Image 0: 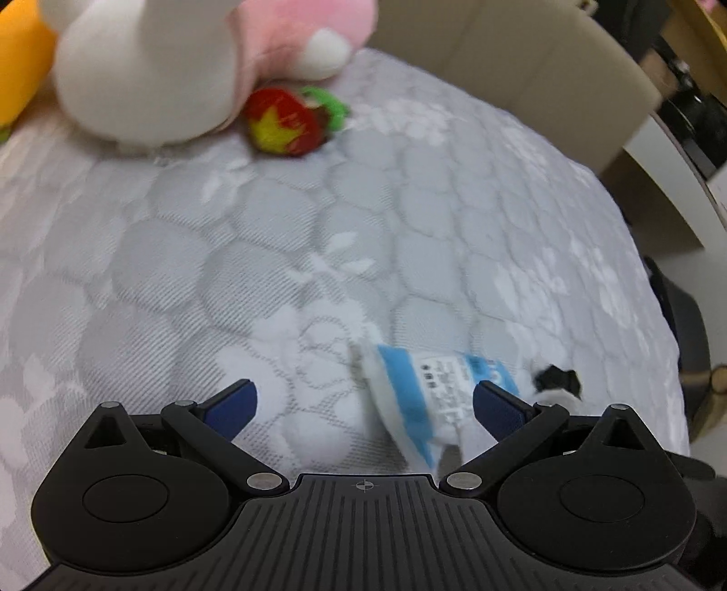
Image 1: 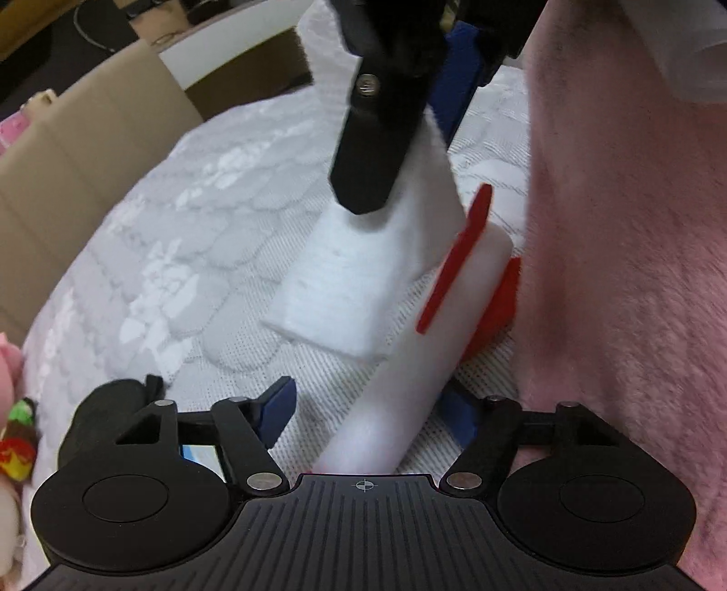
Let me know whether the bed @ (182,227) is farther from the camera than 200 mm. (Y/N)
Y
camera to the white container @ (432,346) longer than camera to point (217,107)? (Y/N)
N
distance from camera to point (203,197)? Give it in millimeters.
389 mm
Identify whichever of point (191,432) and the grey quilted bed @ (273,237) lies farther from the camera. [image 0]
The grey quilted bed @ (273,237)
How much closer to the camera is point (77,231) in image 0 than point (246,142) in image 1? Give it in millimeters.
272 mm
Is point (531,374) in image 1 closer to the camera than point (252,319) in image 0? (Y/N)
Y
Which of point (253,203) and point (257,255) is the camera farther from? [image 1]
Point (253,203)
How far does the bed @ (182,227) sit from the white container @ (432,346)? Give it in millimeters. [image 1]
356 mm
